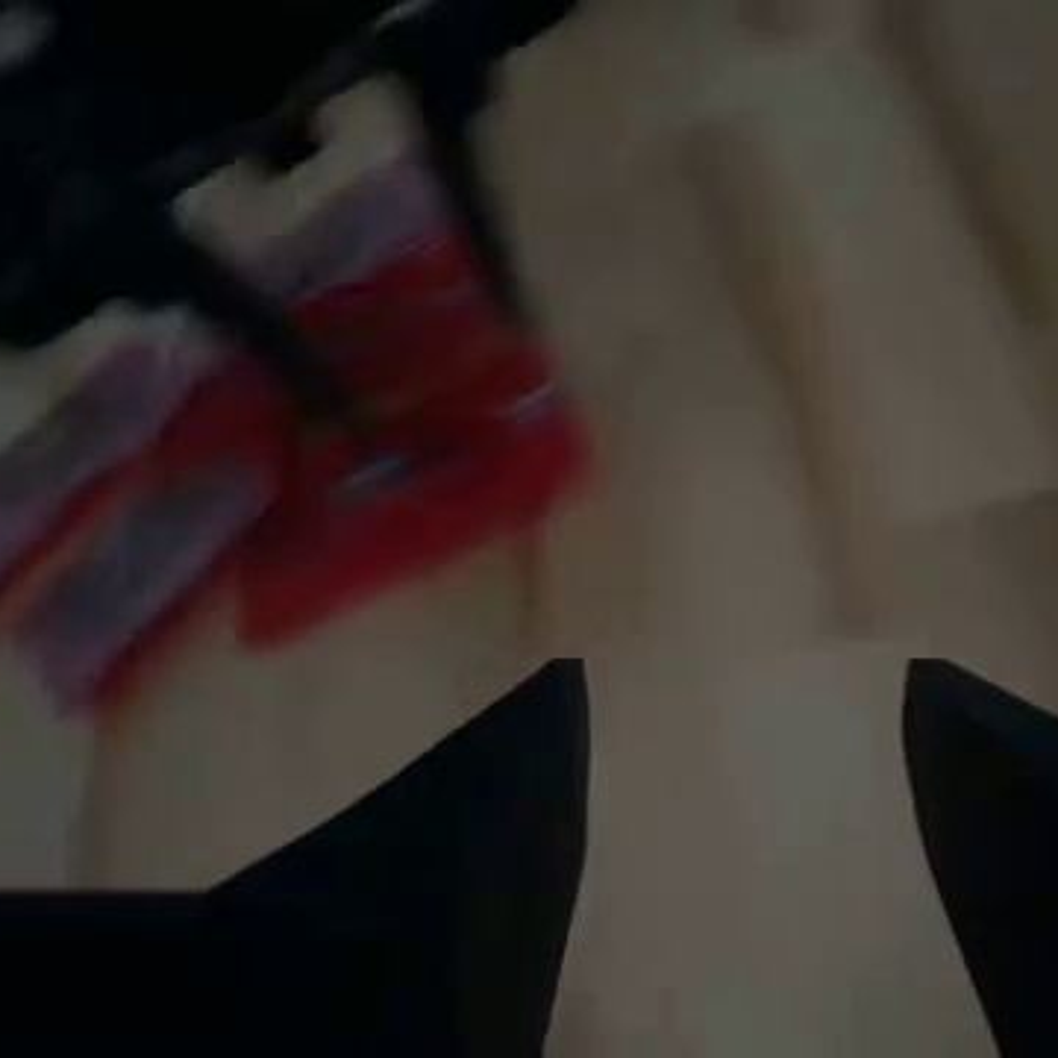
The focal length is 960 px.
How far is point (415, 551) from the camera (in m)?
0.274
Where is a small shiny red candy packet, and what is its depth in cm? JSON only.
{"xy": [133, 586], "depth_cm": 29.5}
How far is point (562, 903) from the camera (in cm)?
8.9
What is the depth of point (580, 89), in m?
0.368
